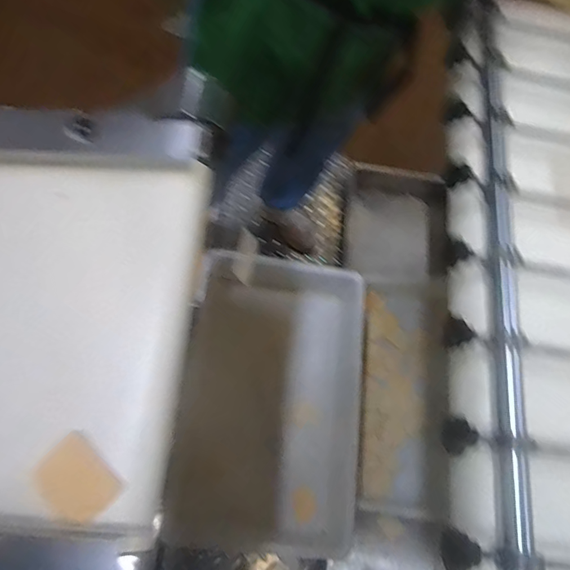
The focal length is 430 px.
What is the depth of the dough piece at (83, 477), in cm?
40.9
